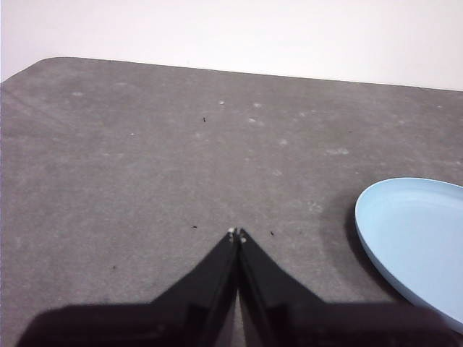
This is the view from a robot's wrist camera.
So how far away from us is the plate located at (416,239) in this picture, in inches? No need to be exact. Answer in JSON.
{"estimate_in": 13}
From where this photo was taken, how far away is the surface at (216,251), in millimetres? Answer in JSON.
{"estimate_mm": 109}
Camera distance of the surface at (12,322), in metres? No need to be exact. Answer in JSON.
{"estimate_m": 0.21}
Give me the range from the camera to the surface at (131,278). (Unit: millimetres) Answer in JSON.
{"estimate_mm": 253}
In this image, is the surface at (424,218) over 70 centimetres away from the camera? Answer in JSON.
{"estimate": false}
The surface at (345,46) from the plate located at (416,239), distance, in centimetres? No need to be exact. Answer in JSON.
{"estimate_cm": 55}
